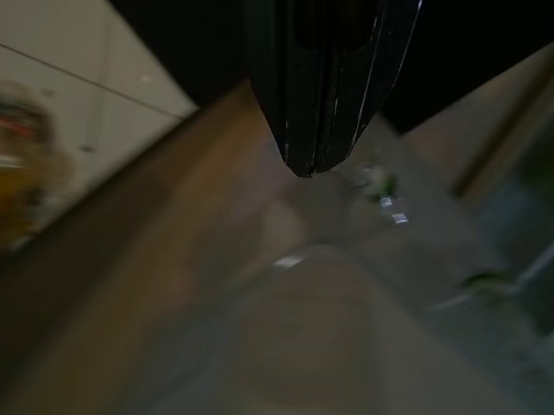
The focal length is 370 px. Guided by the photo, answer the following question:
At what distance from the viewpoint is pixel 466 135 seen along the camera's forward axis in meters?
0.791

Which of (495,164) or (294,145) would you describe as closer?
(294,145)

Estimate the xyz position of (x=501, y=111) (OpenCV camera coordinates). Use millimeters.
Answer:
(475, -203, 767)

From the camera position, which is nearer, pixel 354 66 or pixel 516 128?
pixel 354 66

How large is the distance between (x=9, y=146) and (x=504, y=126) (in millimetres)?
1086

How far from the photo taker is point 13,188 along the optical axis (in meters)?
0.823

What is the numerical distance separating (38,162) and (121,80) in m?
0.290

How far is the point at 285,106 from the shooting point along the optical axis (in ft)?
0.258

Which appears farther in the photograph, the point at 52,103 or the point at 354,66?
the point at 52,103

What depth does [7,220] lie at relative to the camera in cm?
82.8

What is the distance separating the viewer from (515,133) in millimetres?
757

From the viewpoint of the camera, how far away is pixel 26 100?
82.2 cm

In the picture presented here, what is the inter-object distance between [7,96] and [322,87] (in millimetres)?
990

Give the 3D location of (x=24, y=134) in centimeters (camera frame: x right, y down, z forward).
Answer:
(-57.0, -16.6, 83.0)

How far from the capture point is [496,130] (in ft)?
2.577

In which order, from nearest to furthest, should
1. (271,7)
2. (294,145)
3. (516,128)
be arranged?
(271,7), (294,145), (516,128)

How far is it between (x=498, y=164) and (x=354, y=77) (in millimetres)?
839

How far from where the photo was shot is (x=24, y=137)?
831 mm

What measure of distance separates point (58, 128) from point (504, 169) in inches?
39.19

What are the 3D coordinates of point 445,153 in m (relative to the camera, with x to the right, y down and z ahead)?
(0.377, -0.121, 0.810)

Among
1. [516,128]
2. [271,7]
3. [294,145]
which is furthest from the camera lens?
[516,128]

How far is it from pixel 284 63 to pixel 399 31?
2.2 centimetres

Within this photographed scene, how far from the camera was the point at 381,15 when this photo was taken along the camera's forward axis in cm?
6.3
